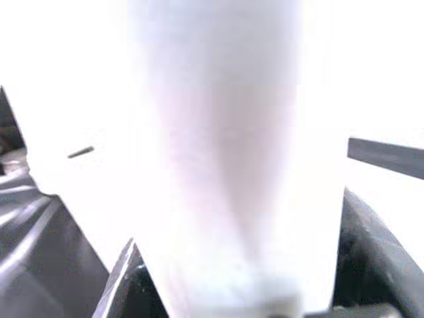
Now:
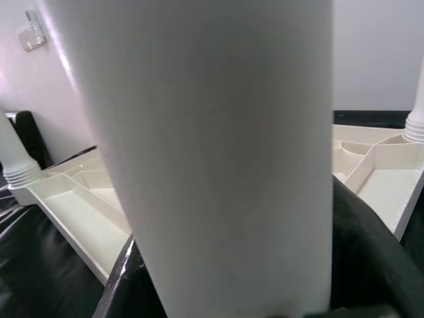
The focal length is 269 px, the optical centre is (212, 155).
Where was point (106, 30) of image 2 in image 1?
out of view
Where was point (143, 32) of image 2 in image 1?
out of view
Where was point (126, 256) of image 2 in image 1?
on the gripper
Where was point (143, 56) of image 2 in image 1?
out of view
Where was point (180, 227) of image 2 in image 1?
out of view
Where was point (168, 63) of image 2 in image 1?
out of view
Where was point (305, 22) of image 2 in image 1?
out of view
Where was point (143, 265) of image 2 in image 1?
on the gripper
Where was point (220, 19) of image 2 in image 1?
out of view
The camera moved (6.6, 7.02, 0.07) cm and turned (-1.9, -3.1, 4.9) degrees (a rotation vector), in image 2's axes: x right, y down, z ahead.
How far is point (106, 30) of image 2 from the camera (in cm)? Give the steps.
In image 1: out of view, so can't triangulate
Depth by eye ~ 4.2 cm
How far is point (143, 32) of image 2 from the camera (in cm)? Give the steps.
In image 1: out of view, so can't triangulate
Depth by eye ~ 4.1 cm
